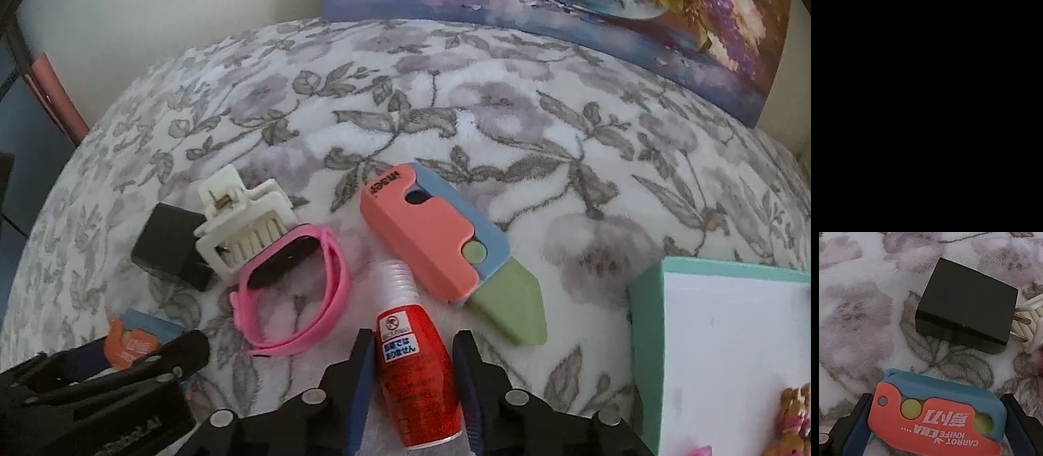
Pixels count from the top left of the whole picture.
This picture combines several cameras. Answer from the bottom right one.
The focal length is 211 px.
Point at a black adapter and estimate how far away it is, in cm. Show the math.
Pixel: (966, 306)
Edge pixels: (923, 293), (1011, 323)
Apparent span = sqrt((1011 - 923)^2 + (323 - 293)^2) = 93 px
Physical span: about 5.1 cm
Depth = focal length * physical span / apparent span = 211 * 5.1 / 93 = 11.6 cm
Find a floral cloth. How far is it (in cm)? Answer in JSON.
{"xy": [834, 244], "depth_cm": 15.8}
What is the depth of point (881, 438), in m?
0.096
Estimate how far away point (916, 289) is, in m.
0.142
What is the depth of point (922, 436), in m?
0.094
